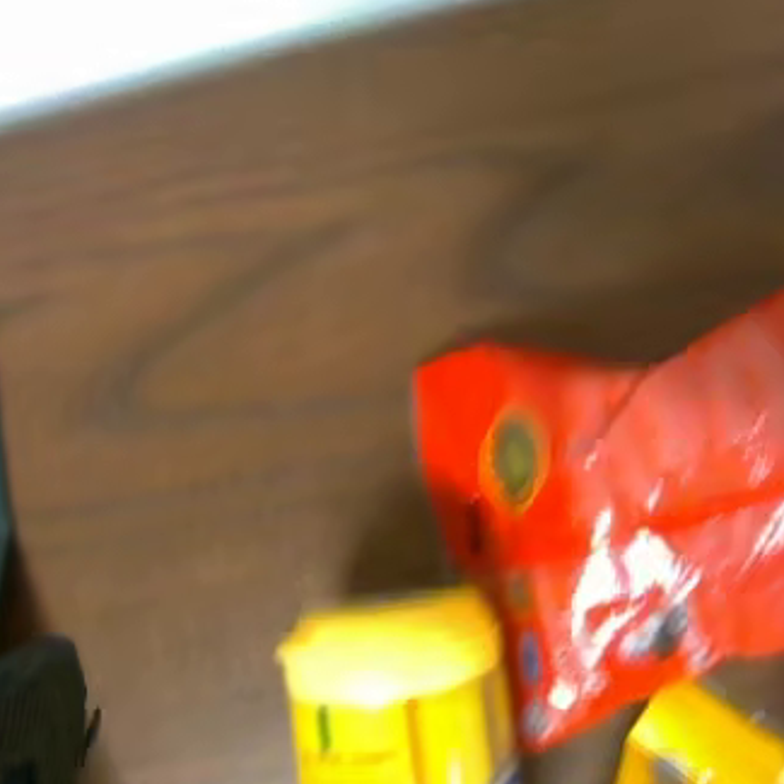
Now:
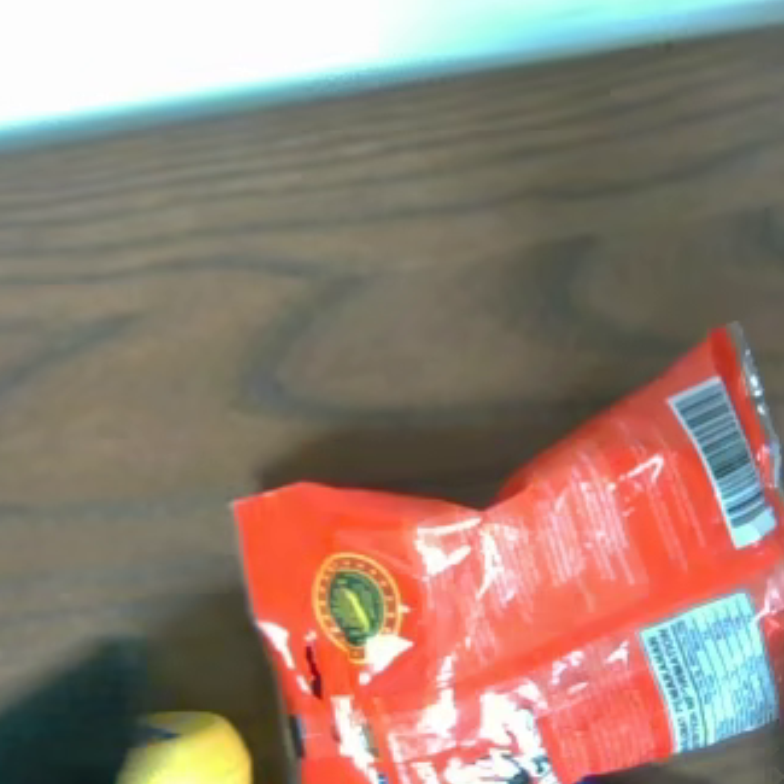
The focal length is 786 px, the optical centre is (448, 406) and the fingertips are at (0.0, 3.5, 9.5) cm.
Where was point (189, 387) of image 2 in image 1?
[417, 280]
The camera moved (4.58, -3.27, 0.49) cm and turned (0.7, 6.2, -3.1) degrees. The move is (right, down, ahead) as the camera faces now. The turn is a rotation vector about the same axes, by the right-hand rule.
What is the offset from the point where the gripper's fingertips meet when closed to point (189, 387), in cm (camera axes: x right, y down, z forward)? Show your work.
In image 1: (417, 280)
Lens distortion: small
Without the rotation = (417, 280) rotated by (-0.7, -6.2, 3.1) degrees = (338, 285)
Shift in x = 338 - 189 = 149 px
Pixels from centre = 338 - 448 = -110 px
Depth = (focal length * move right - pixels from centre * move ahead) / shift = (786 * 4.58 - (-110) * 0.49) / 149 = (3599.88 - (-53.9)) / 149 = 3653.78 / 149 = 24.5 cm
Right of the camera = (x - centre x) * depth / focal length = (189 - 448) * 24.5 / 786 = -8.1 cm
Down from the camera = (y - centre y) * depth / focal length = (387 - 406) * 24.5 / 786 = -0.6 cm
From the fingertips = (right, down, depth) - fingertips = (-8.1, -0.6, 24.5) - (0.0, 3.5, 9.5) = (-8.1, -4.1, 15.0) cm
Is that point where the fingertips would close? no
